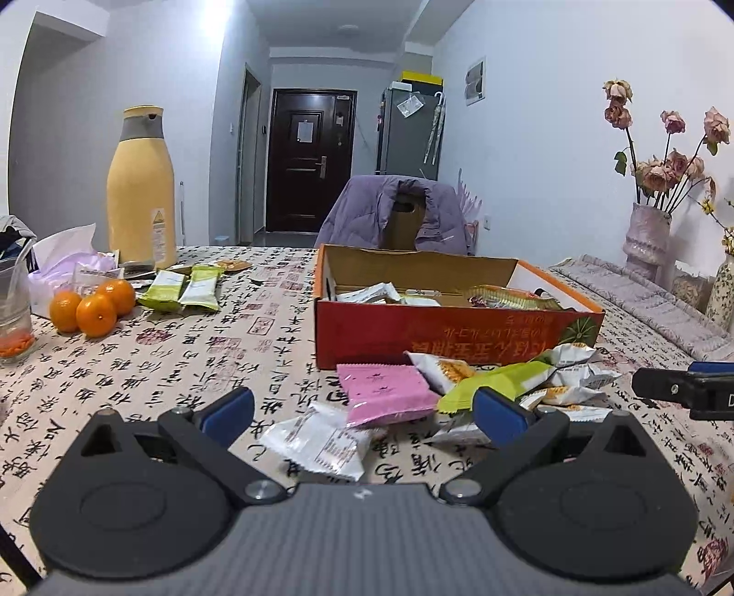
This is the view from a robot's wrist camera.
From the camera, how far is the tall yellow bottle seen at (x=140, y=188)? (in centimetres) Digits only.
47.2

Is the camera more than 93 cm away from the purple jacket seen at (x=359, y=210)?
Yes.

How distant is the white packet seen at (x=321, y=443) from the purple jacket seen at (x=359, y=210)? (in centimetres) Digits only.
117.1

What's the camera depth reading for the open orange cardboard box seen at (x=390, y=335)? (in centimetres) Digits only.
30.5

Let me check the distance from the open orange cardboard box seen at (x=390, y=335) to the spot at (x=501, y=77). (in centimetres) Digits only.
211.7

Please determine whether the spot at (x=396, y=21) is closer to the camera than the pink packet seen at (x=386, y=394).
No.

